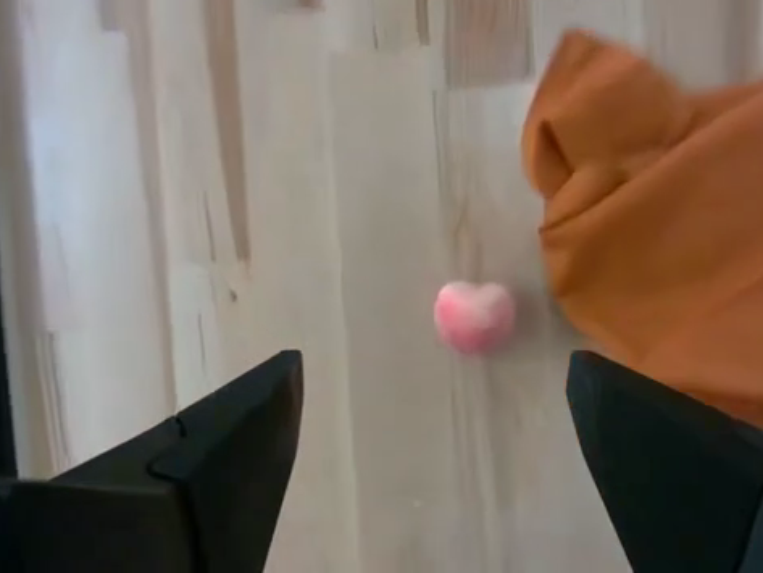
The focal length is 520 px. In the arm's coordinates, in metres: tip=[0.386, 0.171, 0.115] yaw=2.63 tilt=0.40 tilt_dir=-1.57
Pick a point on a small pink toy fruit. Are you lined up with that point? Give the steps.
Small pink toy fruit: pixel (476, 309)
Spot straight below the gripper: (475, 333)
Offset right in the picture ≈ 0.000 m
Offset up in the picture ≈ 0.009 m
Picture right, in the arm's axes = (cos(yaw), sin(yaw)) = (cos(2.63), sin(2.63)) = (-0.872, 0.490)
Picture up, in the arm's axes = (-sin(yaw), cos(yaw)) = (-0.490, -0.872)
Move = offset right * picture right + offset up * picture up = 0.000 * (-0.872, 0.490) + 0.009 * (-0.490, -0.872) = (-0.004, -0.008) m
Target = tip + move = (0.386, 0.171) + (-0.004, -0.008) = (0.382, 0.163) m
Length of the move = sqrt((-0.004)^2 + (-0.008)^2) = 0.009 m
Lined up (within 0.02 m)? 0.009 < 0.02, so yes
